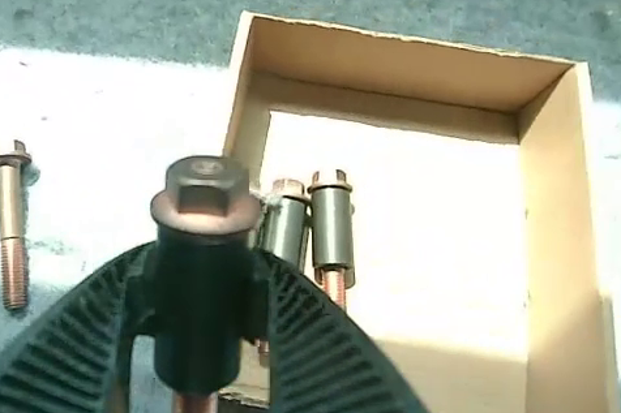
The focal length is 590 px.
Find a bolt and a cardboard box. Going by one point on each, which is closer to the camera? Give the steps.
Bolt: pixel (7, 158), depth: about 26.1 cm
Cardboard box: pixel (457, 141), depth: about 28.9 cm
Comparison: 26.1 < 28.9
Closer: bolt
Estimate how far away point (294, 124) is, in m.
0.289
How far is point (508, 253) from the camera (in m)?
0.267
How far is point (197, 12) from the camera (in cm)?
31.7
